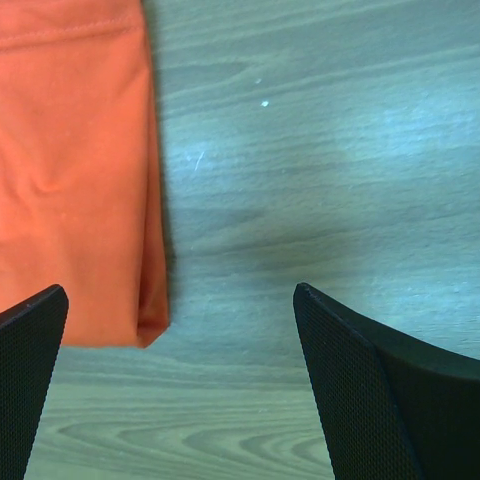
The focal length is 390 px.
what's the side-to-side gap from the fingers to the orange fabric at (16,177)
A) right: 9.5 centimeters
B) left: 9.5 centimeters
B) left: 9.5 centimeters

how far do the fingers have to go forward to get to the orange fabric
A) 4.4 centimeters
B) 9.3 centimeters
B) 9.3 centimeters

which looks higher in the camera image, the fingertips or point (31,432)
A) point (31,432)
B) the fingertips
B) the fingertips

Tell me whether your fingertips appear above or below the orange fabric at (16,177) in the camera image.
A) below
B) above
A) below

